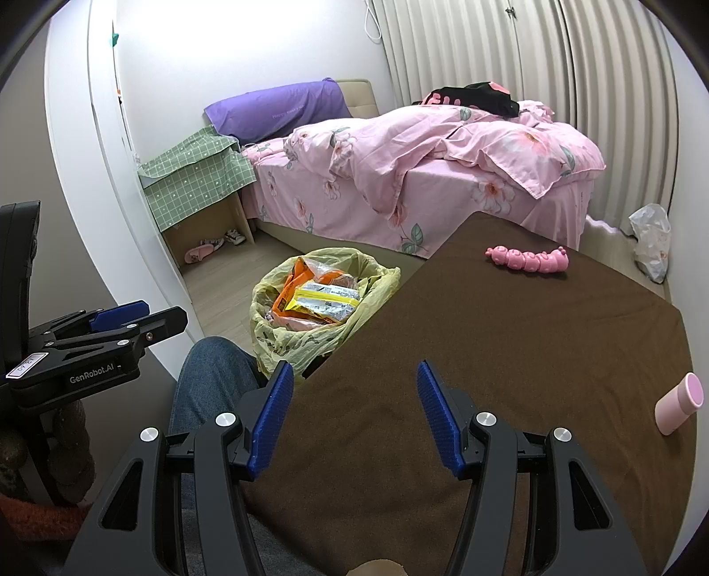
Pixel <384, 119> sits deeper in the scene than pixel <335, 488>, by 48.7 cm.
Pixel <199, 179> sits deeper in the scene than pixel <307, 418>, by 112.0 cm.
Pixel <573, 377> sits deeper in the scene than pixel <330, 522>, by 6.1 cm.
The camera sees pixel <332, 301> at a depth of 41.4 cm.
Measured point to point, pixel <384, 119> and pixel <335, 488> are 84.0 cm apart.
